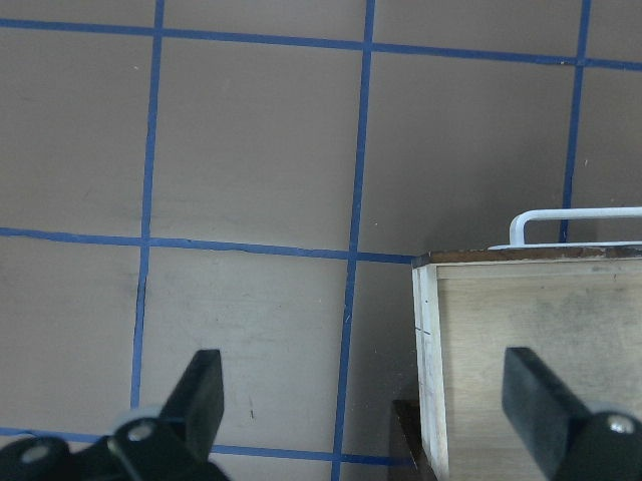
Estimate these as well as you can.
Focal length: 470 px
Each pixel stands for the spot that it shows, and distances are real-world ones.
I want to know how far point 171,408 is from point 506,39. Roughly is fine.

around 0.55 m

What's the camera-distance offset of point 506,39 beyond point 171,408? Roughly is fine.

around 0.42 m

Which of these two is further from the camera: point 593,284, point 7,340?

point 7,340

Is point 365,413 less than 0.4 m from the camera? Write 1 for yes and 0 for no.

0

